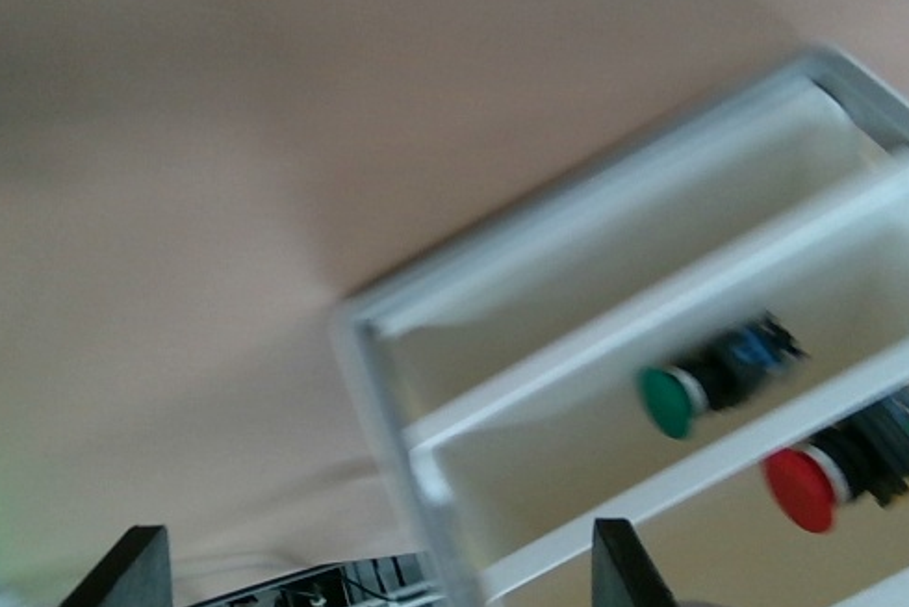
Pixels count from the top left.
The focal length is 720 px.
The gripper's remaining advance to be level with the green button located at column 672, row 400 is 18 cm.
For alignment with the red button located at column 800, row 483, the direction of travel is right.
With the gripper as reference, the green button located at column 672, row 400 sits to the right.
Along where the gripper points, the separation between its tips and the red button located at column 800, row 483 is 13 cm.
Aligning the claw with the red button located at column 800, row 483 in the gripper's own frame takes 16 cm right and 4 cm down.
